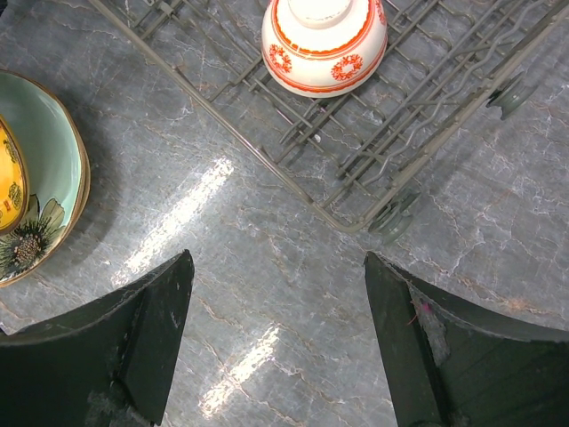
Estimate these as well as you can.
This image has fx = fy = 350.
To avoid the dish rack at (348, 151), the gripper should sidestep left.
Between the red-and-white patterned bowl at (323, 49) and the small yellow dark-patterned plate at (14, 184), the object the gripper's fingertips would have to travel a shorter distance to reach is the red-and-white patterned bowl.
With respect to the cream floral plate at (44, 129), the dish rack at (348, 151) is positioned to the right in the frame.
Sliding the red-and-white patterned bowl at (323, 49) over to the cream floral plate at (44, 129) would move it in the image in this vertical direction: down.
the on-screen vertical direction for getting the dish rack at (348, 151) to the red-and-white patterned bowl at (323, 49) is up
